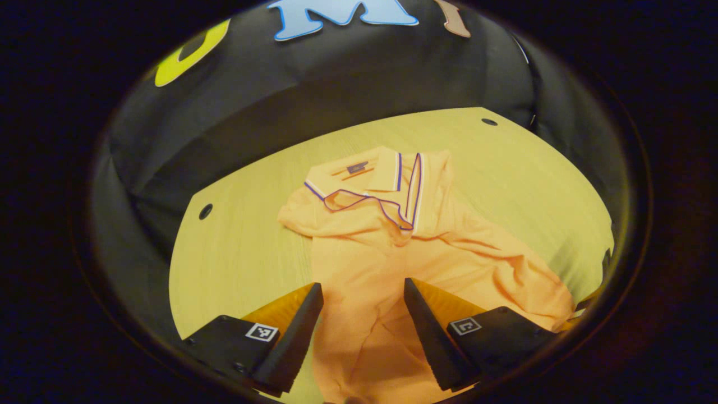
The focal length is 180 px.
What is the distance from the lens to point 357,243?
21.2 cm

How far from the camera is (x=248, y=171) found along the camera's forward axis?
0.446 meters

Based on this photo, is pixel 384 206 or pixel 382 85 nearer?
pixel 384 206

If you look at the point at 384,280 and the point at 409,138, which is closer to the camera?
the point at 384,280

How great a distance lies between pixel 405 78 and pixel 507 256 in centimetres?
55.2

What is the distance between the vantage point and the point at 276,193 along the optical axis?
0.340 m

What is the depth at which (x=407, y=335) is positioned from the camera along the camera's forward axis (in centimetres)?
12.5

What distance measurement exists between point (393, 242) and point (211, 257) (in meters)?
0.342

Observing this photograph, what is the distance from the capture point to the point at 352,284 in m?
0.173

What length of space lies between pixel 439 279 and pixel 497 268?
7.3 centimetres

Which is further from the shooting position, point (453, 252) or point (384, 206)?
point (384, 206)

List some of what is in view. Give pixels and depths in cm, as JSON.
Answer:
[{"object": "orange shirt", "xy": [387, 253], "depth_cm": 19.3}, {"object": "wooden table", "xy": [236, 247], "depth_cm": 25.7}]

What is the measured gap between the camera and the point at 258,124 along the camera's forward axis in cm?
39.6

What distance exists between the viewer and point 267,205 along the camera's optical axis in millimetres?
320

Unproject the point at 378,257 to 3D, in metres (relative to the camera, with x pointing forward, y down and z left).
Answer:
(0.192, 0.067, -0.022)

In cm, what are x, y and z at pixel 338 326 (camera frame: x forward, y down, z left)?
(14.1, 13.9, 2.0)

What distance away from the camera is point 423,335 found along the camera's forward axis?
0.077m

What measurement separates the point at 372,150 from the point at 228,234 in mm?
357
